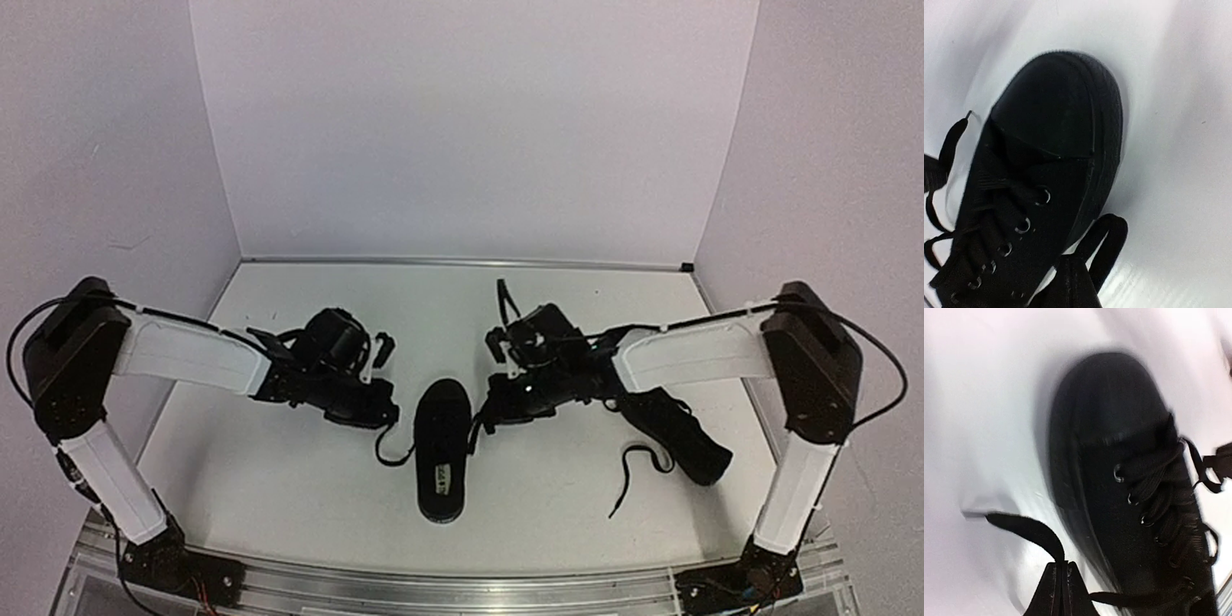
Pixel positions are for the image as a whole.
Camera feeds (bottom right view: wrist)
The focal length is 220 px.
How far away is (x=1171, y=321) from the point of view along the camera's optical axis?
0.204 metres

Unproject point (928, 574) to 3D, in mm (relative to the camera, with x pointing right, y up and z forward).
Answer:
(-85, -66, 94)

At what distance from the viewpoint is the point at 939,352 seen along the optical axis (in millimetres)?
100

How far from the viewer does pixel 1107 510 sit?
0.364 feet

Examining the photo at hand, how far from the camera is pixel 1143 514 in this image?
0.114 metres

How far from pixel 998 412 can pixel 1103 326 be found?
113mm

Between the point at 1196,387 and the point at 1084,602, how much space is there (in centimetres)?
23.8

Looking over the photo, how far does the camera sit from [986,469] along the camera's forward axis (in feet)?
0.372

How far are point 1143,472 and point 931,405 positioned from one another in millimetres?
120

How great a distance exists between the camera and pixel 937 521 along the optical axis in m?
0.099

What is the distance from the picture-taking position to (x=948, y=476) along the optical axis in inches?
4.07

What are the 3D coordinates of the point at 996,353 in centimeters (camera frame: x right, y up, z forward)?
(-5.0, 6.7, 11.7)

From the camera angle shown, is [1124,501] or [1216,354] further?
[1216,354]

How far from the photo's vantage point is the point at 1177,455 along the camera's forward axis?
11.5cm

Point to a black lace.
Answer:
(1027, 531)

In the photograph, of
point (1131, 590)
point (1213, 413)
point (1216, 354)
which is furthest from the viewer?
point (1216, 354)

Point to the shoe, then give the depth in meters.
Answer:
[1121,468], 0.107 meters

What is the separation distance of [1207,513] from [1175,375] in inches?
6.03

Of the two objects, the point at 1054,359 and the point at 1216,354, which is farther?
the point at 1216,354
